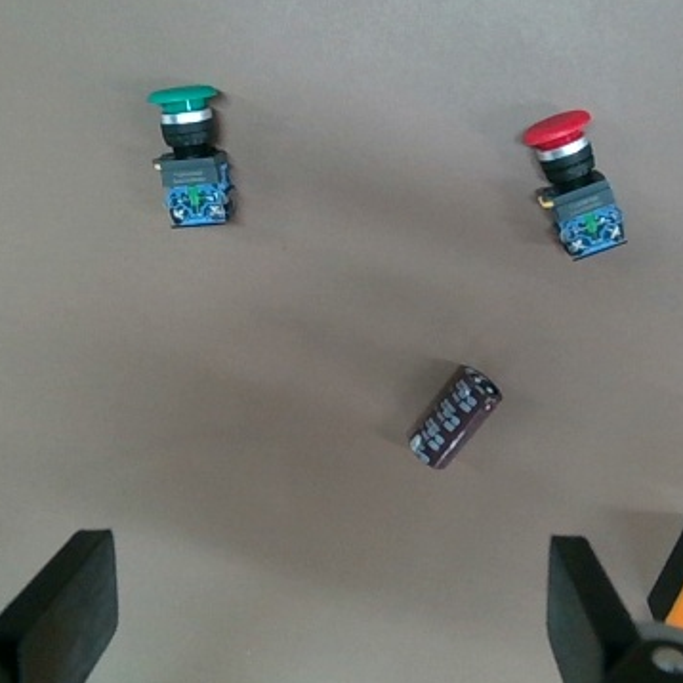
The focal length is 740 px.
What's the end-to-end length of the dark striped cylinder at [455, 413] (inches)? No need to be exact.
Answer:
Somewhere around 3 inches.
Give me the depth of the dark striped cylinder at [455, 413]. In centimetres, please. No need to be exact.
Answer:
The dark striped cylinder at [455, 413] sits about 46 centimetres away.
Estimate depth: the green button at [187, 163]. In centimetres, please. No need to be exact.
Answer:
42 centimetres.
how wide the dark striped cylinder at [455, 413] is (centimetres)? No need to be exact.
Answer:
I'd estimate 3 centimetres.
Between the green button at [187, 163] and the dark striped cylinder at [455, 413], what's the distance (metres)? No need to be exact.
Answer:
Roughly 0.22 metres.
